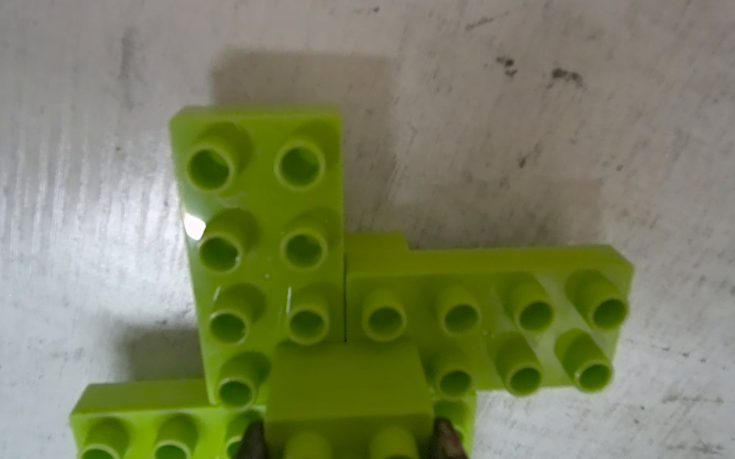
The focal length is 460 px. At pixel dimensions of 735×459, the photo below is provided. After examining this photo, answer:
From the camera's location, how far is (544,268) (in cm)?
10.2

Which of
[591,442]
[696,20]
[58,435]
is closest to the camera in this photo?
[696,20]

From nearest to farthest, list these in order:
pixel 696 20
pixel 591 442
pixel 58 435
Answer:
pixel 696 20 < pixel 58 435 < pixel 591 442

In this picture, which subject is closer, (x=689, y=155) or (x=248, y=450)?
(x=248, y=450)

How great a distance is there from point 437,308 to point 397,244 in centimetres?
1.7

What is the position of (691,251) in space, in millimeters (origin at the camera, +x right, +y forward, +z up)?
(91, 133, -5)

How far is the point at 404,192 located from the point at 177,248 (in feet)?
0.19

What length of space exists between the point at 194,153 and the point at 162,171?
0.100 ft

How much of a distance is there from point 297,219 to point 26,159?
67 mm

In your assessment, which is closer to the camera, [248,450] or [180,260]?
[248,450]

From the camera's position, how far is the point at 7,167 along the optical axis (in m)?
0.10

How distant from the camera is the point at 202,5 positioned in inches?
3.64

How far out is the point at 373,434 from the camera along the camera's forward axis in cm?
8.9

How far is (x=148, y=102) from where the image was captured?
0.10 metres

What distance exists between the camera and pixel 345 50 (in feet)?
0.33

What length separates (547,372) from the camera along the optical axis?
11.4 centimetres

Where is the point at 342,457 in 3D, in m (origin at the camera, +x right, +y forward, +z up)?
(-0.005, 0.090, -0.040)

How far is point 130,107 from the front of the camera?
9.9cm

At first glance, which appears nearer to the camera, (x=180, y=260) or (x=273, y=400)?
(x=273, y=400)

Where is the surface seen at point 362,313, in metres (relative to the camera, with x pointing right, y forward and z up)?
(-0.001, 0.098, -0.016)

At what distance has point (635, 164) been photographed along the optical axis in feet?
0.39

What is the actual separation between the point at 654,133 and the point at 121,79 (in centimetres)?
12.9

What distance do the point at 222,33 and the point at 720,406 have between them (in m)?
0.18
